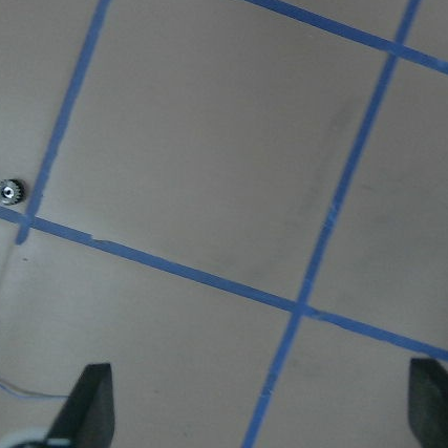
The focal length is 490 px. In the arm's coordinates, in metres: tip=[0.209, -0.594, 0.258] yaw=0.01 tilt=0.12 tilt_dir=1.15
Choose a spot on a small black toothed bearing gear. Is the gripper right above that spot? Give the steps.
Small black toothed bearing gear: at (11, 191)
Where the gripper would land: (222, 261)
Offset right in the image ≈ -0.175 m
Offset up in the image ≈ 0.066 m
Image right, in the arm's axes = (cos(yaw), sin(yaw)) = (cos(0.01), sin(0.01)) = (1.000, 0.010)
Image up, in the arm's axes = (-sin(yaw), cos(yaw)) = (-0.010, 1.000)
Move = offset right × image right + offset up × image up = -0.175 × (1.000, 0.010) + 0.066 × (-0.010, 1.000) = (-0.176, 0.064) m
New position = tip + move = (0.209, -0.594) + (-0.176, 0.064) = (0.033, -0.530) m
Length of the move = √((-0.176)² + 0.064²) = 0.187 m
Lined up (within 0.02 m)? 0.187 ≥ 0.02, so no
